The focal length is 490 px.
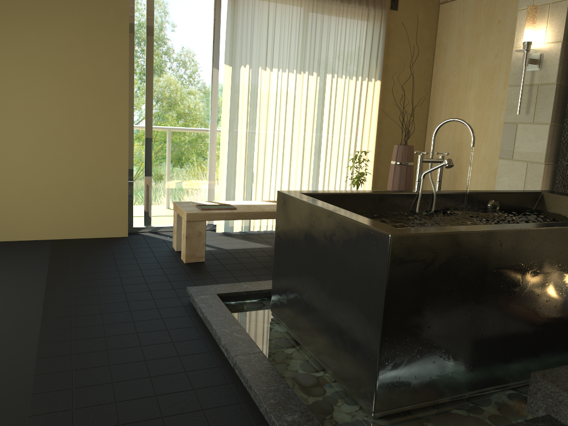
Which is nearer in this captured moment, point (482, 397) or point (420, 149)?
point (482, 397)

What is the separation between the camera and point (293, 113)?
4.94 metres

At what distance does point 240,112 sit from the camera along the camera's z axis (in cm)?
471

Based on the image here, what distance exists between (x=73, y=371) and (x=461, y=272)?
5.55 feet

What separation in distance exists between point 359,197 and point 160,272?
5.26ft

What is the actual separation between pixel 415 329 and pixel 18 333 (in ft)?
6.39

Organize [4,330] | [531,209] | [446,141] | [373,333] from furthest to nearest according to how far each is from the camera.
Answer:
[446,141]
[531,209]
[4,330]
[373,333]

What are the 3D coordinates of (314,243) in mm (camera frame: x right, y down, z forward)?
(143, 178, 2319)

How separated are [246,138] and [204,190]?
0.67 m

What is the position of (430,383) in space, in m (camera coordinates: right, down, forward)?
(0.59, 0.71, 1.97)

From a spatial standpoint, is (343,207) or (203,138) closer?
(343,207)

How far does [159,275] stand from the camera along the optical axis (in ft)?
11.5

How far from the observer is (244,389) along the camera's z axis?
6.84ft

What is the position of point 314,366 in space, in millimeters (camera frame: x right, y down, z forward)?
(141, 750, 2286)

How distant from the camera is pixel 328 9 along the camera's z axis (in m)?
4.89

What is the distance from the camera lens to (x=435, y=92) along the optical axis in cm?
551

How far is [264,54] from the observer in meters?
4.70

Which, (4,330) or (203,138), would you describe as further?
(203,138)

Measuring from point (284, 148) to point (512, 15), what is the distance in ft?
8.03

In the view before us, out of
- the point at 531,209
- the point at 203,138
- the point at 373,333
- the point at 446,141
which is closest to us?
the point at 373,333

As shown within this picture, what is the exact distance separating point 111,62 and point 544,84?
140 inches

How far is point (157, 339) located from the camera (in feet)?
8.19

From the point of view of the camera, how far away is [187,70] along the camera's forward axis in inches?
183
